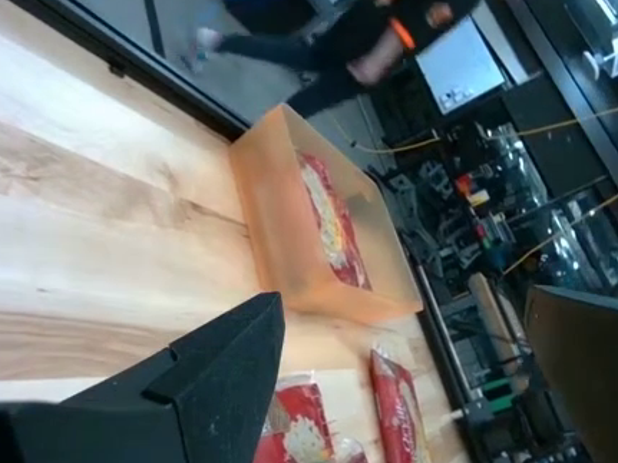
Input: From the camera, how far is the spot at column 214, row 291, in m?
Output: Around 0.352 meters.
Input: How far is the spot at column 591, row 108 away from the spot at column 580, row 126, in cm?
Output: Best guess: 20.6 centimeters.
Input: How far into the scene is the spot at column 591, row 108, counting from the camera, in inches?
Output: I'd say 140.7 inches.
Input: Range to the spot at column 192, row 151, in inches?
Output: 16.1 inches, roughly.
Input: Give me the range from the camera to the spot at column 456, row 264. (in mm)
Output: 3411 millimeters, roughly.
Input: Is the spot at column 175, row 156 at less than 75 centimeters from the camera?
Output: Yes
